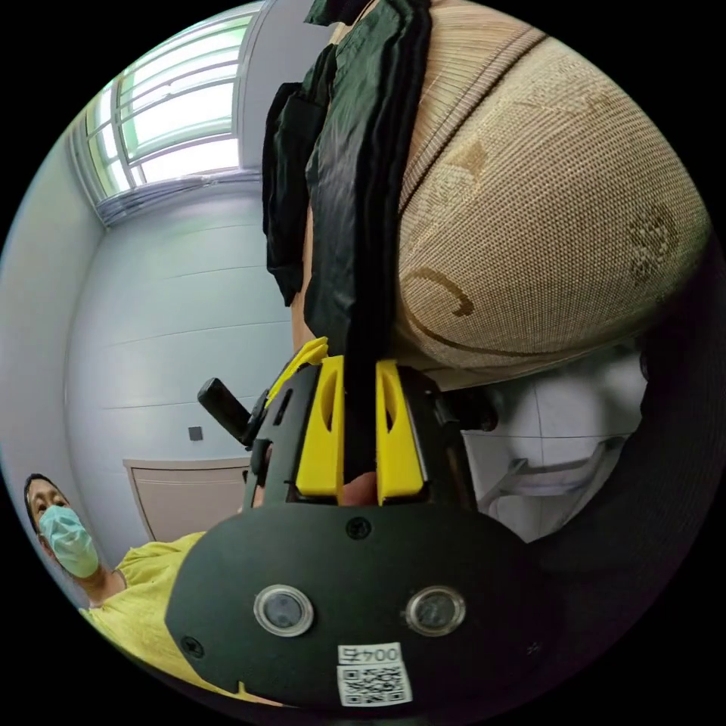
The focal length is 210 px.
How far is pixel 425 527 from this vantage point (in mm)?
44

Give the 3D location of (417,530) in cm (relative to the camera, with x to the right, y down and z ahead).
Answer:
(1.4, 4.1, 4.3)

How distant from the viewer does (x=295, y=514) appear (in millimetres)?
47

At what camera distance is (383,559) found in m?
0.038

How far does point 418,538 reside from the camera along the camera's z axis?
42 millimetres

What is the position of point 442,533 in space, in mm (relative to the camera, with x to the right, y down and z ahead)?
(21, 42, 42)

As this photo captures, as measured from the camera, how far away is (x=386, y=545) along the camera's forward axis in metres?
0.041

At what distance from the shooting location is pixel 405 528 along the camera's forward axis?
0.044 meters

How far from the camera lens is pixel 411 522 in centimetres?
4.5

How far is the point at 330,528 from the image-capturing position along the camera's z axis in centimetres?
4.4

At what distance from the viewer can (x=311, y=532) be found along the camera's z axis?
0.043 meters
